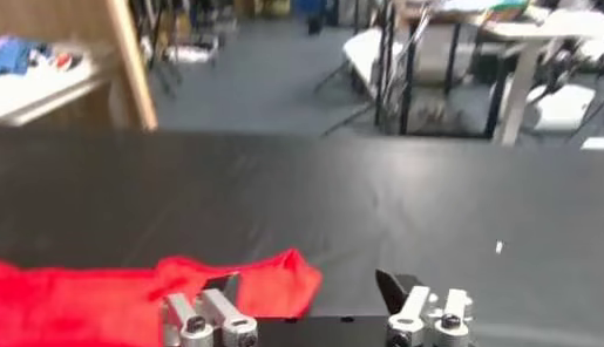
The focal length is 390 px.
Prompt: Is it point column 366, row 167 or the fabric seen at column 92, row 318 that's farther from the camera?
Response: point column 366, row 167

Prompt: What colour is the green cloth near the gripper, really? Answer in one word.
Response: Red

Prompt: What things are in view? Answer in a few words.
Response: Red cloth, gripper fingers, dark table, background furniture

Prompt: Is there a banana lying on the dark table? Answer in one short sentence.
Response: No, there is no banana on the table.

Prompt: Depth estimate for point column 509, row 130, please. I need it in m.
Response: 1.545 m

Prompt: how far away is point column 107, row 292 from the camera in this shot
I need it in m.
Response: 0.306 m

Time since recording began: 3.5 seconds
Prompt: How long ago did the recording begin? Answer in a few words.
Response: 3.5 seconds ago

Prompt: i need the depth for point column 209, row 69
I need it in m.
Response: 4.068 m

